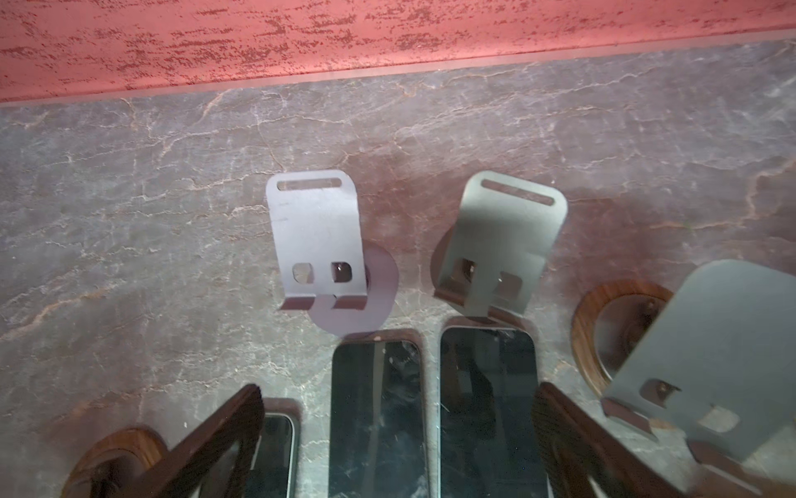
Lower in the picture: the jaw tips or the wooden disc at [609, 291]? the jaw tips
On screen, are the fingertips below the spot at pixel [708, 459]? no
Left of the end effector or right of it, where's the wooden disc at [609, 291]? right
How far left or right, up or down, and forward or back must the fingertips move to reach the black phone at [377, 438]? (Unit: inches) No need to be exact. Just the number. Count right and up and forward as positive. (+0, -5, +2)
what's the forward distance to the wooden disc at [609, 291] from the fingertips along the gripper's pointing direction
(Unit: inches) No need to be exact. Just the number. 4
